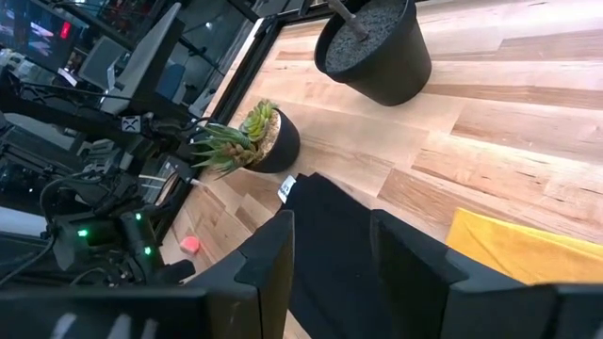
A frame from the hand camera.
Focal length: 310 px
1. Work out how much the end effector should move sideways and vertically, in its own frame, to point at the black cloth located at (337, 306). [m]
The alignment correction needed for the black cloth located at (337, 306) in the gripper's own frame is 0.020m to the right and 0.182m down.
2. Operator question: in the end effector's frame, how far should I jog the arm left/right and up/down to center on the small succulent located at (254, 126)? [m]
It's 0.088m to the left and 0.043m down in the gripper's frame.
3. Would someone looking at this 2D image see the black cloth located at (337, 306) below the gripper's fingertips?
Yes.
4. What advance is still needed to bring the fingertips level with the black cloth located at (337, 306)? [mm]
Roughly 144mm.
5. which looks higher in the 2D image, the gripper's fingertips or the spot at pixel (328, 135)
In the 2D image, the spot at pixel (328, 135) appears higher than the gripper's fingertips.
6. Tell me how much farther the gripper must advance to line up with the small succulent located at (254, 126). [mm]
That'd be 346mm.
